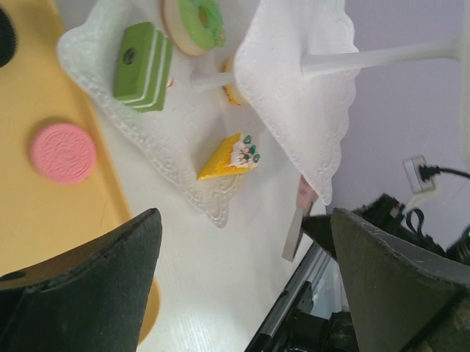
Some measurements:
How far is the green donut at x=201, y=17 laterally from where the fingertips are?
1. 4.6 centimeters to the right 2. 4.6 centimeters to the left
2
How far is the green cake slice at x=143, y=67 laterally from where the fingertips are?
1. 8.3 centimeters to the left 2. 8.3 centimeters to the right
1
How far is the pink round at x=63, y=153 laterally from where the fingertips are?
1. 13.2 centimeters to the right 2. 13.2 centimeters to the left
2
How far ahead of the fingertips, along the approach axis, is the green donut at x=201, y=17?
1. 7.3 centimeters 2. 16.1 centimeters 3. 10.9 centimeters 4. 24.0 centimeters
4
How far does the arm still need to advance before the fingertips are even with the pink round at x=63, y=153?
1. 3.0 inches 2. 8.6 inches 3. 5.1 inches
1
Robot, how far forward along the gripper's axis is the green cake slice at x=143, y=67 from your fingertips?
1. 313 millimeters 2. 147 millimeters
2
